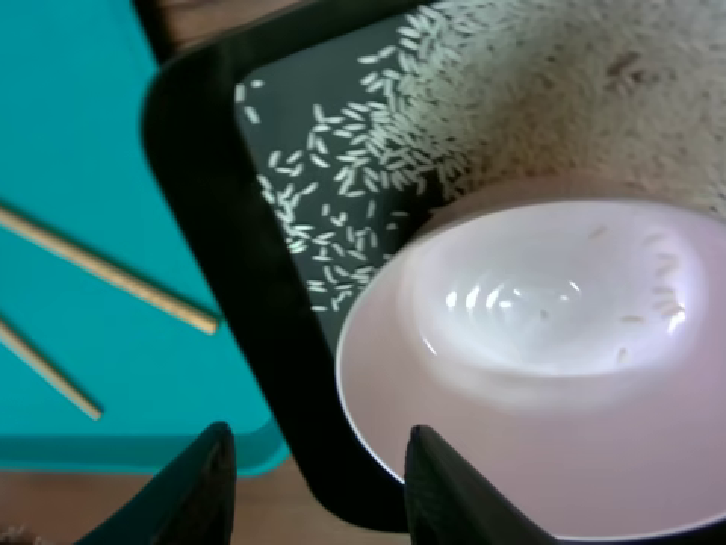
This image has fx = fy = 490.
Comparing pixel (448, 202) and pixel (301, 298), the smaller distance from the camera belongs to pixel (448, 202).
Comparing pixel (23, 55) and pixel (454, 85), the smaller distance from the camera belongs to pixel (454, 85).
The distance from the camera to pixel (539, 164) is 152 mm.
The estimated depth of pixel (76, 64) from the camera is 166 mm.
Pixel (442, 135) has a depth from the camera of 155 mm.
